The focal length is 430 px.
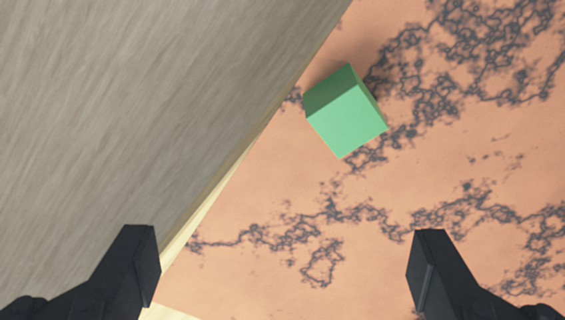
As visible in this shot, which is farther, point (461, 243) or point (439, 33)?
point (461, 243)

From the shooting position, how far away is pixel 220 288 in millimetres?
371

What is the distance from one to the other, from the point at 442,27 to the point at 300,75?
0.298 ft

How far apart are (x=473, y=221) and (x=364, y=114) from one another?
156 millimetres

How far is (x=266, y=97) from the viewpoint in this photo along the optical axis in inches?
44.23

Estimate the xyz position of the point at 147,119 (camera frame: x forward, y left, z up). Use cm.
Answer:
(115.4, 36.3, 10.8)

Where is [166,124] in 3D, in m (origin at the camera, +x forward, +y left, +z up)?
(1.162, 0.315, 0.097)

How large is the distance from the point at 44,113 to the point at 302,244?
104.3 cm

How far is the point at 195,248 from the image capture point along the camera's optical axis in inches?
13.58

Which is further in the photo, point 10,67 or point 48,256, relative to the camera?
point 48,256

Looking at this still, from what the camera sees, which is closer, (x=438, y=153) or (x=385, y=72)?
(x=385, y=72)

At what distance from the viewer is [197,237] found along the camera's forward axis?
33.9 cm

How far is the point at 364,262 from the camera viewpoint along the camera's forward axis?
1.169ft

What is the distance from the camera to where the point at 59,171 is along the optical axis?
1239mm

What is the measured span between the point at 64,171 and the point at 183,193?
1.122 feet

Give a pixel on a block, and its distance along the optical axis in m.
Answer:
[343, 111], 0.242 m

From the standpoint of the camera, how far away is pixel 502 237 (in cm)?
34.4

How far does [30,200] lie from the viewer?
129.5 cm
